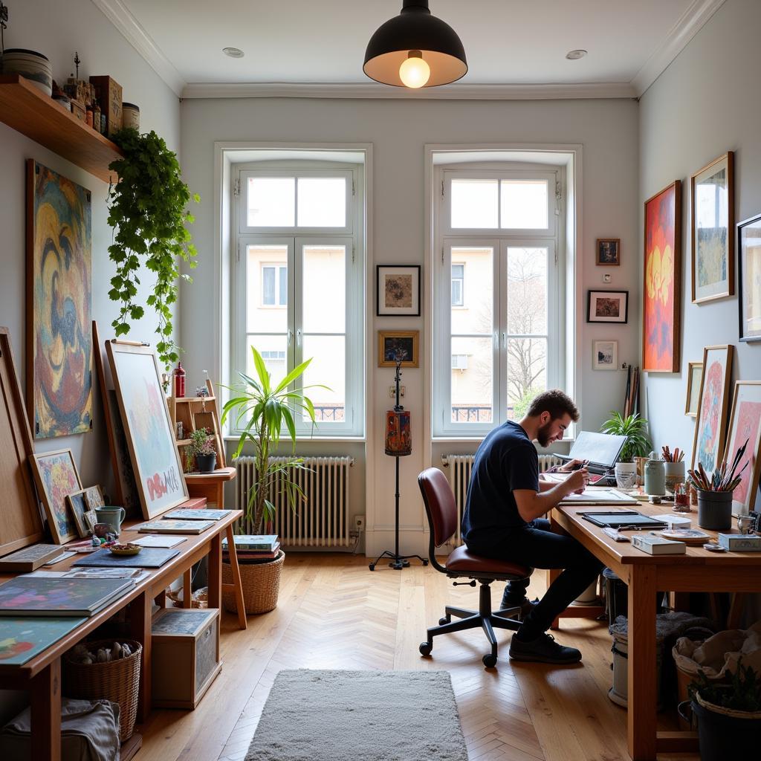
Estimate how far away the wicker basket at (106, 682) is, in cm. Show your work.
Opposite edges: (123, 640), (123, 744)
Physical size ≈ 36.2 cm
Apparent size = 744 - 640 = 104 px
Focal length ≈ 710 px
Depth = focal length * physical size / apparent size = 710 * 36.2 / 104 = 247.1 cm
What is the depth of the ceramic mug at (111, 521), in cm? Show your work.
Opposite edges: (94, 513), (125, 513)
Physical size ≈ 13.1 cm
Apparent size = 125 - 94 = 31 px
Depth = focal length * physical size / apparent size = 710 * 13.1 / 31 = 300.0 cm
